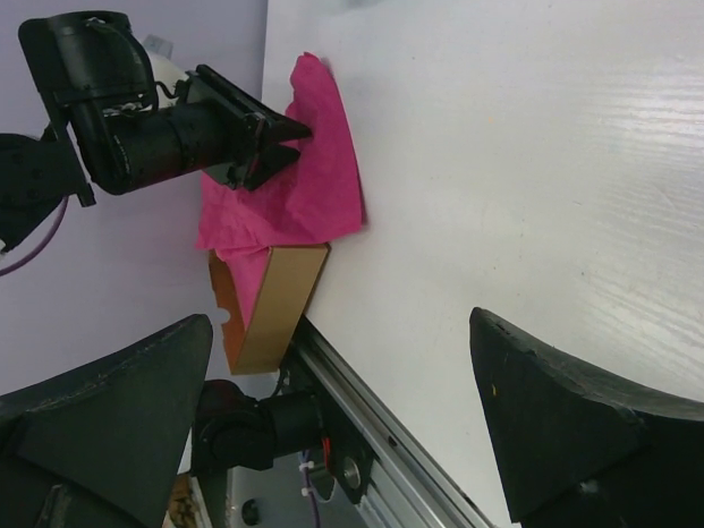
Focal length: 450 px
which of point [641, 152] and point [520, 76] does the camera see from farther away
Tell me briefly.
Point [520, 76] is further.
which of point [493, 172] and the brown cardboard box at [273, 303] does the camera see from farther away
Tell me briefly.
The brown cardboard box at [273, 303] is further.
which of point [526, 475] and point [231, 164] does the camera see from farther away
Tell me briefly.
Point [231, 164] is further.
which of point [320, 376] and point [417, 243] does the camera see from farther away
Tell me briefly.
Point [320, 376] is further.
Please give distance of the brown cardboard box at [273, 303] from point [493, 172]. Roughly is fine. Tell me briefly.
Somewhere around 277 millimeters.
